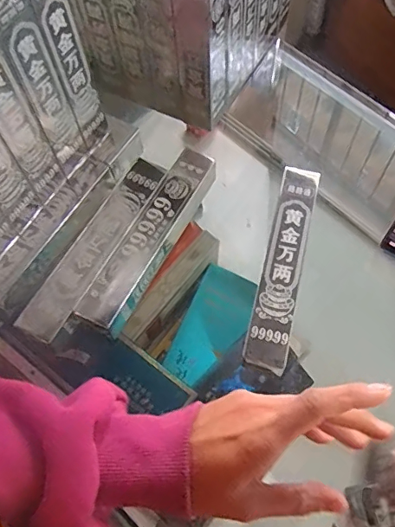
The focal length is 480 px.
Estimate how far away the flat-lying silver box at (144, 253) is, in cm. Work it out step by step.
Opposite edges: (202, 154), (95, 324)
Real size ≈ 22.0 cm
Apparent size = √((202 − 95)² + (324 − 154)²) = 201 px
Distance = focal length × real size / apparent size = 480 × 22.0 / 201 = 52.5 cm
